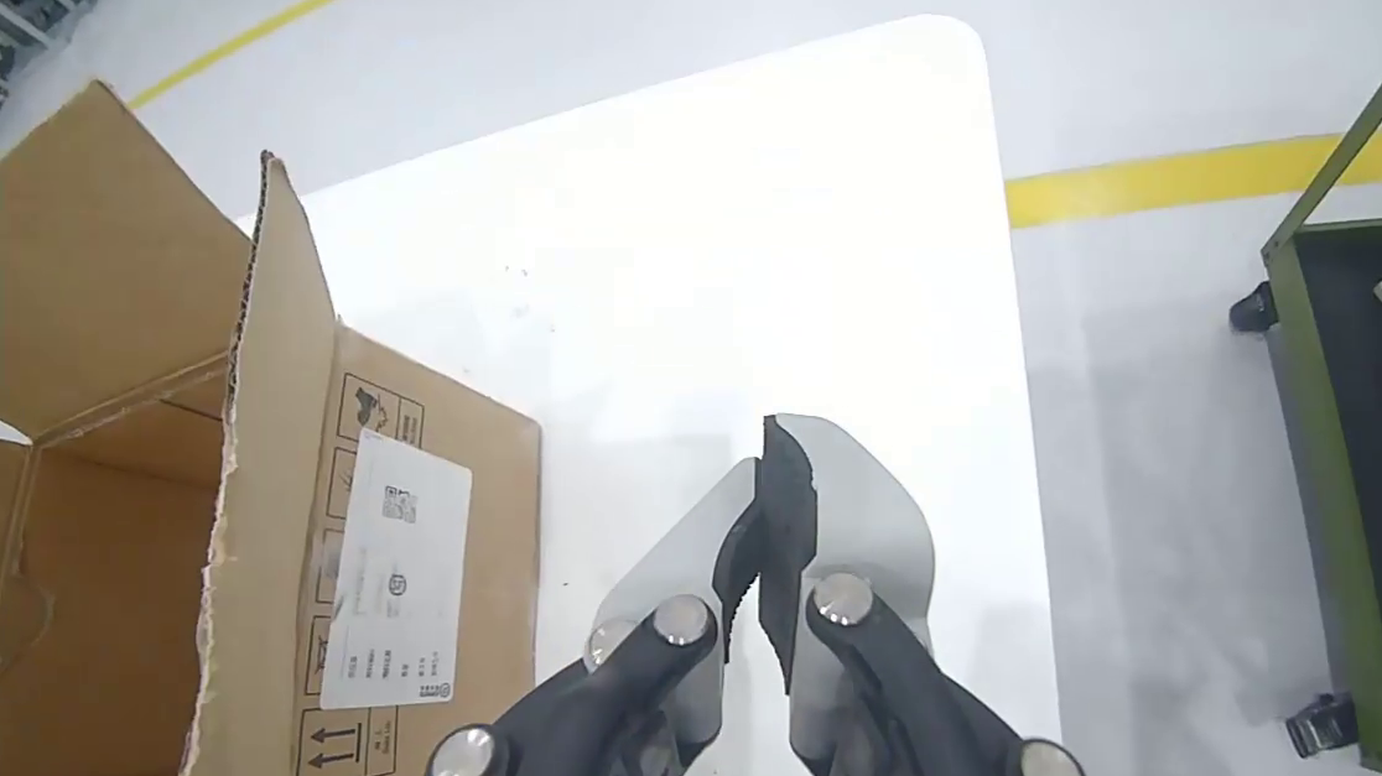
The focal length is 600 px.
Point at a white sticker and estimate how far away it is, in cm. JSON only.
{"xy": [399, 582], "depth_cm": 29.4}
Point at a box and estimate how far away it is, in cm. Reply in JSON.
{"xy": [183, 383], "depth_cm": 32.1}
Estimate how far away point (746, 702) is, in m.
0.336
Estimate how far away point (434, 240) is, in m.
0.521
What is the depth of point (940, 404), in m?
0.342
